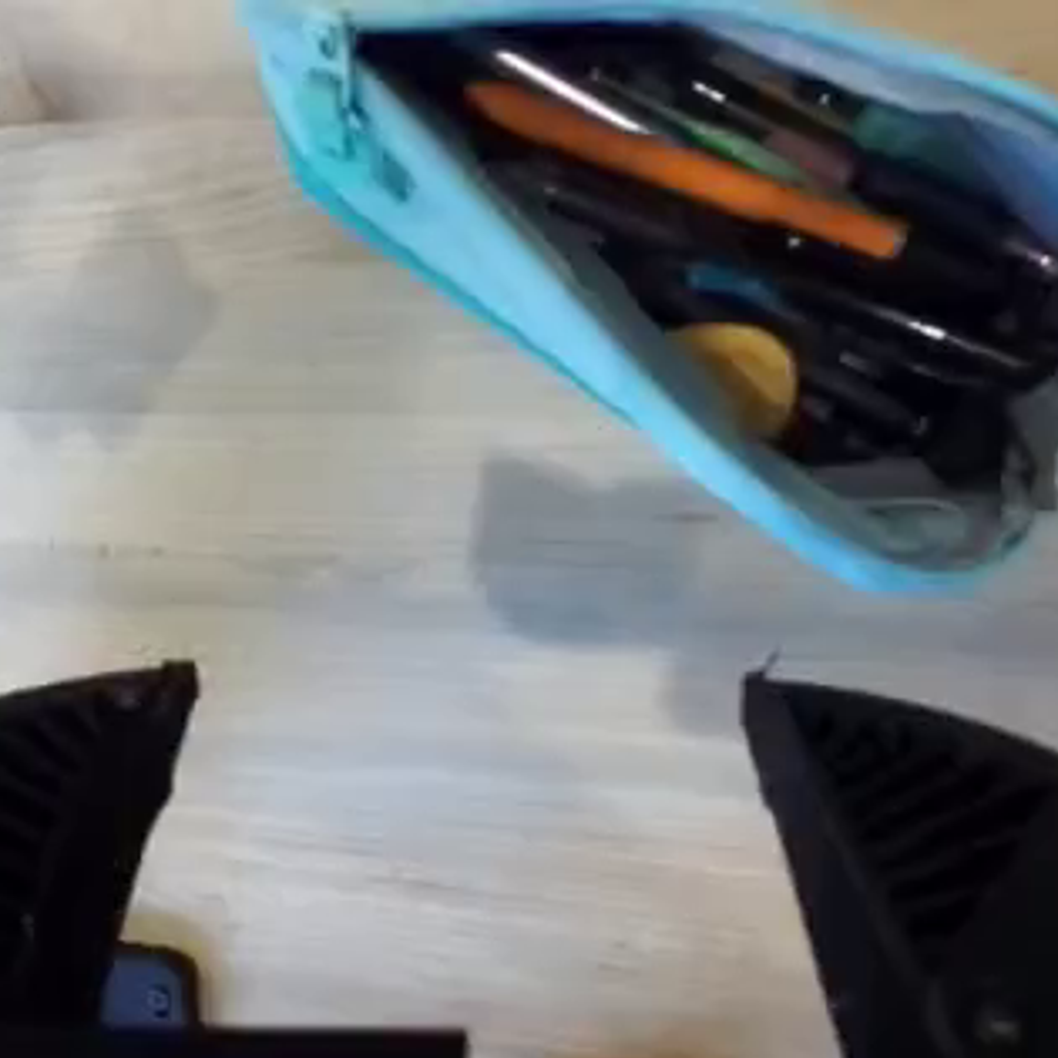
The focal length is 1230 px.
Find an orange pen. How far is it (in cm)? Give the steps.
Location: (539, 119)
Edge pixels: (468, 94), (899, 248)
Size in the image = sqrt((899 - 468)^2 + (248 - 94)^2) = 458 px
True size: about 11.0 cm
Distance from the camera = focal length * true size / size in the image = 1230 * 11.0 / 458 = 29.5 cm
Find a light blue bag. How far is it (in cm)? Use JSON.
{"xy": [901, 539], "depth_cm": 27.2}
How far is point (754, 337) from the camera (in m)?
0.30
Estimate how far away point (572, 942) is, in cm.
40.1
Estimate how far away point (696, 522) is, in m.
0.36
